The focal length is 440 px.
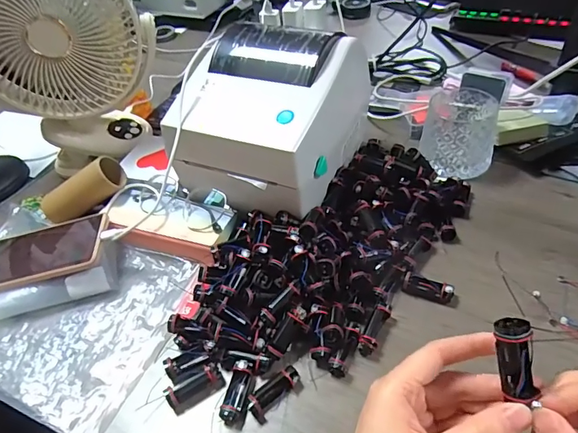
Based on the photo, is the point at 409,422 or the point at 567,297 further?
the point at 567,297

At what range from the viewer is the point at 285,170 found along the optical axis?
0.430 meters

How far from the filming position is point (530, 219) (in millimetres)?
486

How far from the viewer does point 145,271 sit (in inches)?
19.36

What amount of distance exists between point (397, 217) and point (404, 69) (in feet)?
1.332

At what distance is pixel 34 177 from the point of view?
2.151 ft

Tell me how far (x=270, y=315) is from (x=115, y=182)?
274 millimetres

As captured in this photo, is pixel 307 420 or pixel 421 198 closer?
pixel 307 420

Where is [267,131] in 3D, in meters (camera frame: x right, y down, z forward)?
(-0.021, -0.083, 0.429)

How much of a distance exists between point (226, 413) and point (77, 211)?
31.7 centimetres

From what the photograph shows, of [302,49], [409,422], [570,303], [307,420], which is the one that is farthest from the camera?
[302,49]

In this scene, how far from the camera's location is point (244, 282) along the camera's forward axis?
0.421 metres

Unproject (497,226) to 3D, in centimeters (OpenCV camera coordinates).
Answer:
(22.8, 1.1, 48.6)

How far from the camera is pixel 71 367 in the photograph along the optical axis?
1.370 feet

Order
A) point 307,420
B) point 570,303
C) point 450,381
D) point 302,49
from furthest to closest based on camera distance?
point 302,49 → point 570,303 → point 307,420 → point 450,381

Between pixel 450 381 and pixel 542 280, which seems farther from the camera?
pixel 542 280

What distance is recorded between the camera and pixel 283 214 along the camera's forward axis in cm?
47.3

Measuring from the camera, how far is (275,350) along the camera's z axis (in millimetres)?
391

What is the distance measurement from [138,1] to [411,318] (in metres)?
0.922

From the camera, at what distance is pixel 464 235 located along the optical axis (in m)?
0.481

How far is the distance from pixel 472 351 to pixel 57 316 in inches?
15.97

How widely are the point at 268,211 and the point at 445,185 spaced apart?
0.687ft

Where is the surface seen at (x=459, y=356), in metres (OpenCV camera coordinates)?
(0.098, 0.081, 0.256)
